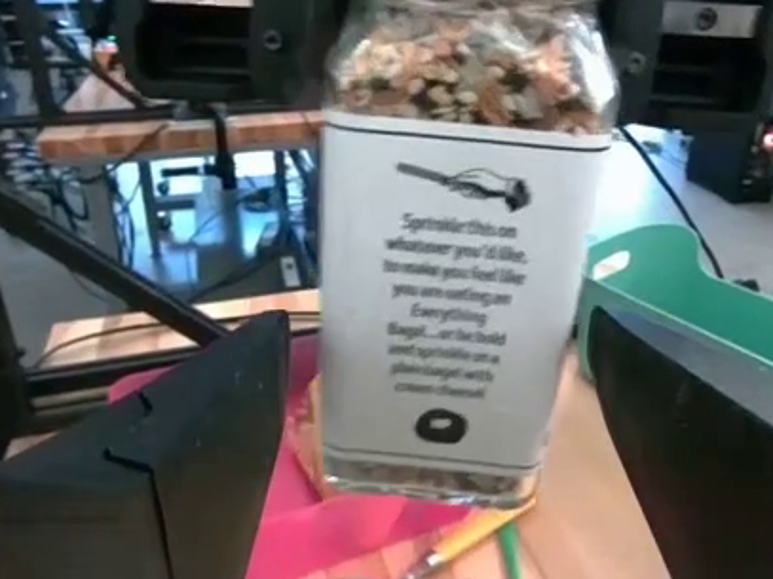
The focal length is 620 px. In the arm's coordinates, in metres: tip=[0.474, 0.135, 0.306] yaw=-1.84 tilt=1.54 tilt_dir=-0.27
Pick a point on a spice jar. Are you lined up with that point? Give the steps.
Spice jar: pixel (471, 101)
Spot straight below the gripper: (456, 341)
Offset right in the image: about 0.002 m
Offset up in the image: about -0.007 m, ignoring height (the point only appears above the landing spot because of the viewpoint)
Image right, in the arm's axes = (cos(yaw), sin(yaw)) = (cos(-1.84), sin(-1.84)) = (-0.266, -0.964)
Image up, in the arm's axes = (-sin(yaw), cos(yaw)) = (0.964, -0.266)
Move = offset right * image right + offset up * image up = 0.002 * (-0.266, -0.964) + (-0.007) * (0.964, -0.266) = (-0.007, 0.000) m
New position = tip + move = (0.474, 0.135) + (-0.007, 0.000) = (0.467, 0.135) m
Length of the move = sqrt((-0.007)^2 + 0.000^2) = 0.007 m
Lined up (within 0.02 m)? 0.007 < 0.02, so yes
